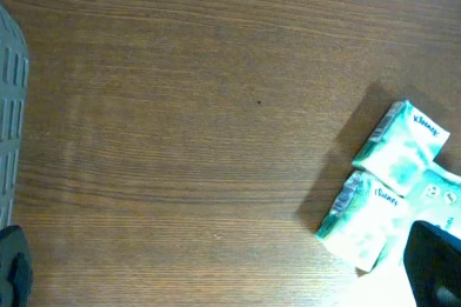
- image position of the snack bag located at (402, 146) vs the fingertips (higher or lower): higher
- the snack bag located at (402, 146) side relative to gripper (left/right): right
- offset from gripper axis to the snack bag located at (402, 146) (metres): right: 0.165 / down: 0.108
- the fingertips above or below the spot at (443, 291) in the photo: above
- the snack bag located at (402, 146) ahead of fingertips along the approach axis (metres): 0.224
